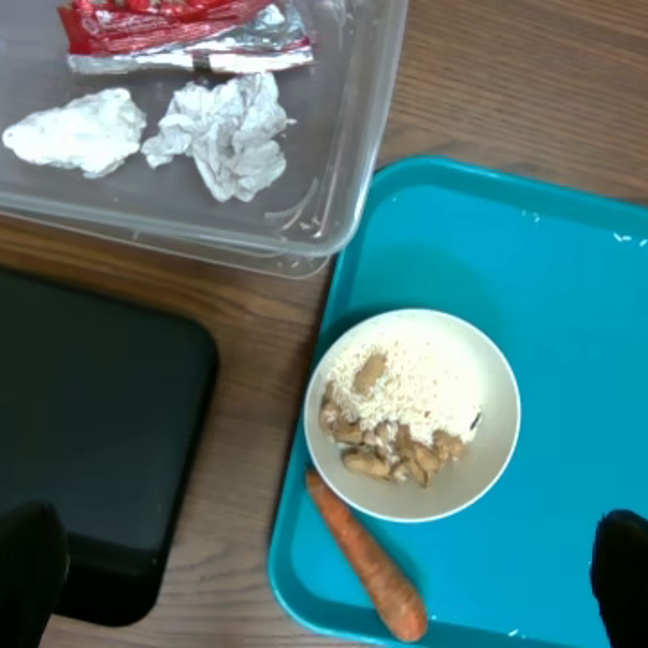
Relative to the red-and-silver wrapper, is a leftward gripper move in the camera view a move away from or toward it?
a) toward b) away from
Answer: a) toward
Judged from the camera's view, is the sentence 'the red-and-silver wrapper is not on the gripper's left' false or true?
a) false b) true
Answer: a) false
